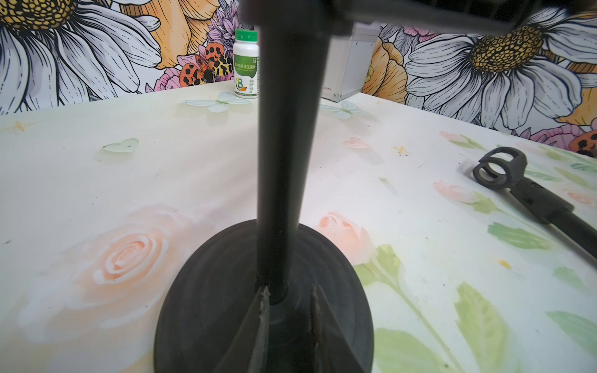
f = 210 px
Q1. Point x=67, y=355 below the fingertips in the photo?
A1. yes

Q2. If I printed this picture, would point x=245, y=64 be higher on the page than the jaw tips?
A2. yes

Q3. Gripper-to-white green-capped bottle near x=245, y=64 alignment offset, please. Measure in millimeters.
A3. 86 millimeters left and 92 millimeters up

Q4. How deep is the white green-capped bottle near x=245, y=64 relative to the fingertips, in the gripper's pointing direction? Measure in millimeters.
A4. roughly 377 millimeters

